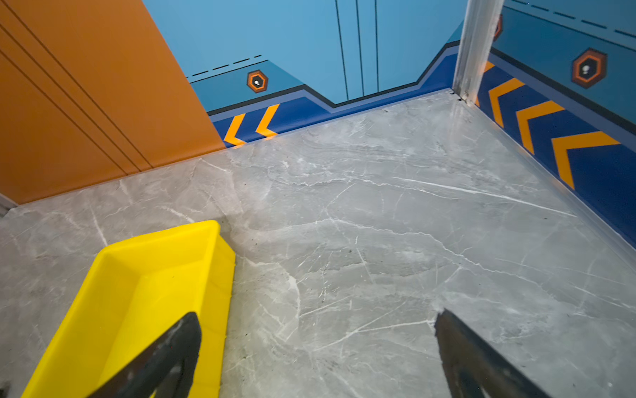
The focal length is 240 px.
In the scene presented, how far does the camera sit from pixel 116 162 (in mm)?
596

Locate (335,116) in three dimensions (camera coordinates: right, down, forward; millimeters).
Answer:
(42, -191, 579)

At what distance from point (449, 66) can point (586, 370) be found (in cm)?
52.6

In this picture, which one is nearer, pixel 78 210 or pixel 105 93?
pixel 105 93

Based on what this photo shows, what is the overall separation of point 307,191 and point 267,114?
237 mm

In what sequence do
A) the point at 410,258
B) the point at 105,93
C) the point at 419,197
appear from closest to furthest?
the point at 410,258 → the point at 419,197 → the point at 105,93

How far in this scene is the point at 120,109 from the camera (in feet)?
1.665

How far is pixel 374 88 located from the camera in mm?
542

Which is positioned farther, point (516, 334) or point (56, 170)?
point (56, 170)

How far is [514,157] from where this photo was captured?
14.86 inches

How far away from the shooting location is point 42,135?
525 mm

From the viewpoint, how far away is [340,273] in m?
0.326

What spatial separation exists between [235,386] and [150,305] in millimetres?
177

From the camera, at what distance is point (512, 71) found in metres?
0.427

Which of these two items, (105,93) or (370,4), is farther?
(105,93)

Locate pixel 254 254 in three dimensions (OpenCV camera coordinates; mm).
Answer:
(-99, 80, 373)

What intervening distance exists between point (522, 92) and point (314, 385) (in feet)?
1.779

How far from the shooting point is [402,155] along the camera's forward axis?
43.2cm

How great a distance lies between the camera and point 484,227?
0.321 meters

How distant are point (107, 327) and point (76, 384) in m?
0.058

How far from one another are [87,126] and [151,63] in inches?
8.83

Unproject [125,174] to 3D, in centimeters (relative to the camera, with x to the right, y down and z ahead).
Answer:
(-50.6, -6.1, 62.7)

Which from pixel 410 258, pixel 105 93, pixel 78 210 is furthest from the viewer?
pixel 78 210
